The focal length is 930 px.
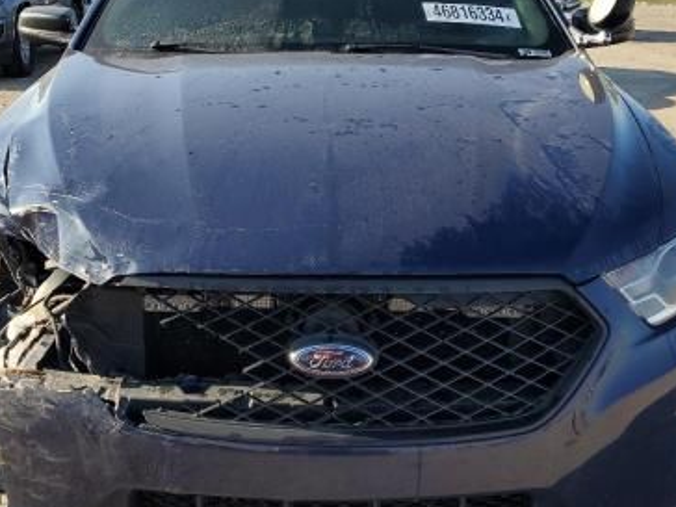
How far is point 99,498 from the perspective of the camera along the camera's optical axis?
1.87 metres

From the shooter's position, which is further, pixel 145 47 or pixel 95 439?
pixel 145 47

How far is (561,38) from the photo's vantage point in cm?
327

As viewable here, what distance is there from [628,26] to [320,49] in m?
1.61

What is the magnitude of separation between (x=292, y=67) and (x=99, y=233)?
42.8 inches

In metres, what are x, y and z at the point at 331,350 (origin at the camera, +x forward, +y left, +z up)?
(1.82, 0.01, -0.19)

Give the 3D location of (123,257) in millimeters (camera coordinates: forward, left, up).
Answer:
(1869, 435, -7)

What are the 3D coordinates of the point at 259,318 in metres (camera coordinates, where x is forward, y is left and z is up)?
(1.86, 0.16, -0.13)

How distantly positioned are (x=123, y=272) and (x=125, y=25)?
1.68 meters

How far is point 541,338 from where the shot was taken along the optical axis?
6.22 ft

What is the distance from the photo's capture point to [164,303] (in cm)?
187

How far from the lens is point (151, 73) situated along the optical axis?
2791mm

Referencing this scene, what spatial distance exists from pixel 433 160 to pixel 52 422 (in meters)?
1.01

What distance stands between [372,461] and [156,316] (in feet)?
1.72

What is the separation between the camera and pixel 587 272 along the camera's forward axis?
6.22 ft

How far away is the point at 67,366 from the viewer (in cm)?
192

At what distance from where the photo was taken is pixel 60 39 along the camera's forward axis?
12.2 ft

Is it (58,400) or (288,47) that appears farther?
(288,47)

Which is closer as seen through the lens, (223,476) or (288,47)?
(223,476)

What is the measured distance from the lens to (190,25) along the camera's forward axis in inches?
127
